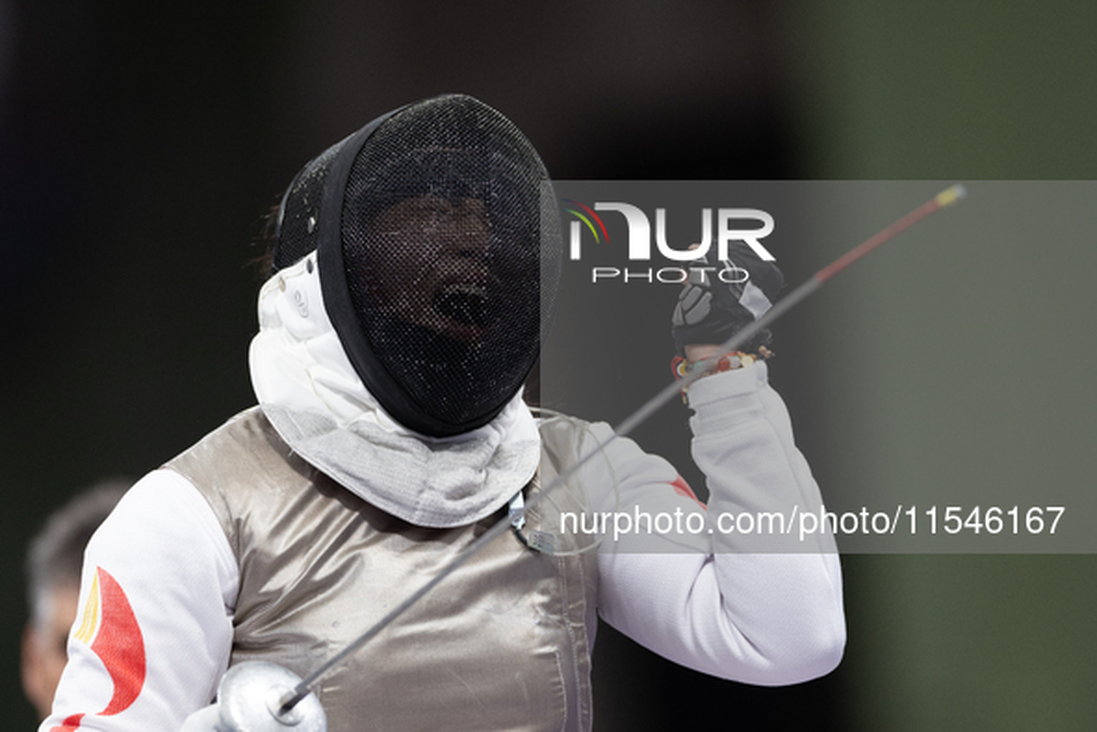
Along the camera's viewing axis, the surface at (x=825, y=370) is 1.44m out.
In the real scene, the fencing mask located at (x=433, y=259) and the surface at (x=825, y=370) are separated by 0.41m, point to point.
The distance from the camera to the fencing mask is 1.29m.
Along the camera's viewing axis, the surface at (x=314, y=480) is 1.27m out.
From the lens, the surface at (x=955, y=45) is about 1.72m away.
Relative to the camera, the surface at (x=661, y=305) sits at a depth of 1.40m.
